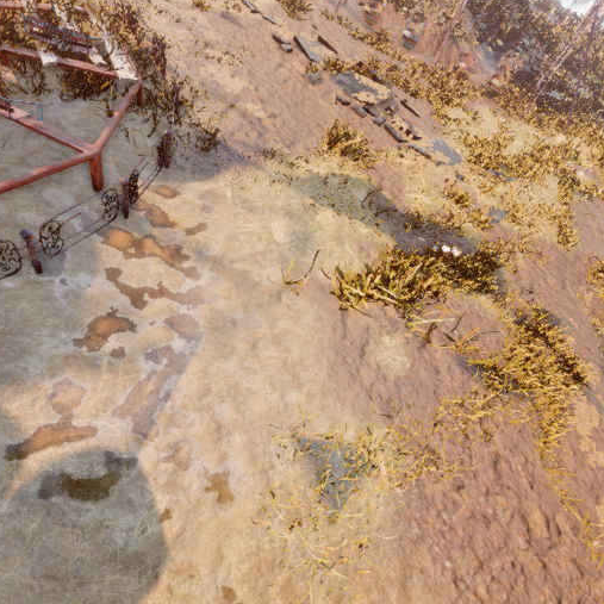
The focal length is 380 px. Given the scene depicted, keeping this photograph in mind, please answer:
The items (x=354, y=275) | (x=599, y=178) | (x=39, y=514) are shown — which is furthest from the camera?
(x=599, y=178)

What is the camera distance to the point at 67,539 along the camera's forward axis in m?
4.85

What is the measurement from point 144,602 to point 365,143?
13.2 metres

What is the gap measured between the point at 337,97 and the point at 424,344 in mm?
10967

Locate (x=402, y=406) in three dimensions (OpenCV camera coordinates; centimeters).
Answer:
(191, 198, 697)

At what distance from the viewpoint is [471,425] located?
7.62 meters

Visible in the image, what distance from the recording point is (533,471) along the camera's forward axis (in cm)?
742

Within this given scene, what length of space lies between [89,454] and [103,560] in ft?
4.46

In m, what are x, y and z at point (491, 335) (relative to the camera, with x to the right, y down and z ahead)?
(4.94, 0.88, 9.50)

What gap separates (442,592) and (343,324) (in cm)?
496

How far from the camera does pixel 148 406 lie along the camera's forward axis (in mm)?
6084

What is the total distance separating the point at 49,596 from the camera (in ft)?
14.8

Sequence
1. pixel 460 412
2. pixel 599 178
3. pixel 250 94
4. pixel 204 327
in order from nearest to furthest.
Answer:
pixel 204 327 → pixel 460 412 → pixel 250 94 → pixel 599 178

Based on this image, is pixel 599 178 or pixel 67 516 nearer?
pixel 67 516

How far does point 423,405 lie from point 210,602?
4.89 metres

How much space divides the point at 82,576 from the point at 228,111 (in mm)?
11114

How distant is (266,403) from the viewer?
6.67m

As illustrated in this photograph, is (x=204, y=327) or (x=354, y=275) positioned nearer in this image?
(x=204, y=327)

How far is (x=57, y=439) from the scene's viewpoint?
5.48 meters

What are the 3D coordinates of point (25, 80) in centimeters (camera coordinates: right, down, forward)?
(-624, -502, 942)

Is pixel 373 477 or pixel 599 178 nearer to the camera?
pixel 373 477

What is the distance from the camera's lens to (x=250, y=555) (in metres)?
5.25

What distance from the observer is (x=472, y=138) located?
692 inches
